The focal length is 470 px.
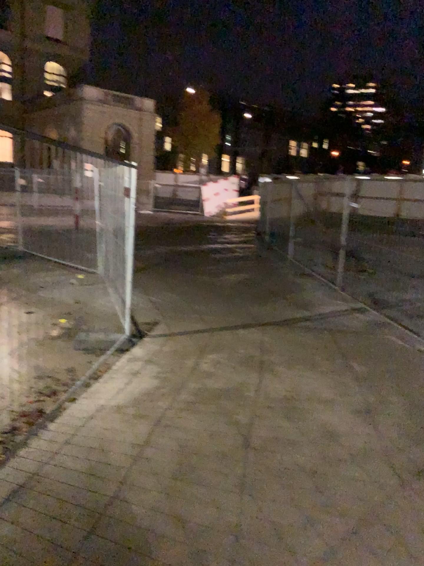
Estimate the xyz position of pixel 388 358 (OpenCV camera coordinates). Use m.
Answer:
(1.82, 0.83, 4.82)

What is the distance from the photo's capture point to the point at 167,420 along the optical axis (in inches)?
120

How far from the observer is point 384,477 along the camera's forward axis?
2.56 meters

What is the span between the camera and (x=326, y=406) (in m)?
3.46

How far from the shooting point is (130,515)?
6.80 ft

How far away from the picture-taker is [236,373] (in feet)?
13.3

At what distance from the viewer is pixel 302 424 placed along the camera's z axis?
313 centimetres

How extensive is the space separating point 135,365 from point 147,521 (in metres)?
2.11

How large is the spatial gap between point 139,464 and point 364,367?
2.70 metres

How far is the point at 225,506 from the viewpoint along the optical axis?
7.25 ft

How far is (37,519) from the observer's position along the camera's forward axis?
6.54 ft

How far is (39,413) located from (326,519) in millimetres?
1903

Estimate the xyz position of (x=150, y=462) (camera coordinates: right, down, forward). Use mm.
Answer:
(-326, 991, 2520)

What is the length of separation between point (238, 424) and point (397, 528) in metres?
1.15

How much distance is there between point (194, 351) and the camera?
15.1ft

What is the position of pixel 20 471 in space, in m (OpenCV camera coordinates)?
(-0.95, 0.97, 2.34)
